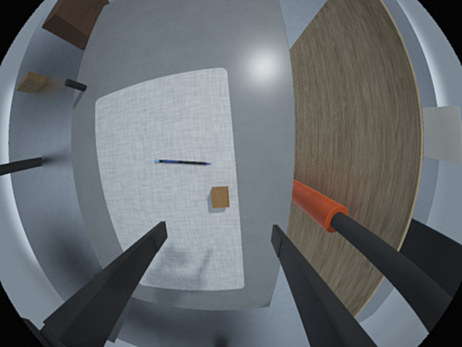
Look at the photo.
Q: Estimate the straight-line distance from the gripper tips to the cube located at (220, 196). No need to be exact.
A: 202 mm
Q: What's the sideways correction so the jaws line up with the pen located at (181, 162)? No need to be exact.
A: Left 101 mm
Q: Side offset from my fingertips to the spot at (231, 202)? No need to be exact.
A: Right 12 mm
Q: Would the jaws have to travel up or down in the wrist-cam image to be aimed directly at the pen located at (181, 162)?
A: Up
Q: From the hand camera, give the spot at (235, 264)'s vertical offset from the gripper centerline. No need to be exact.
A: Down 254 mm
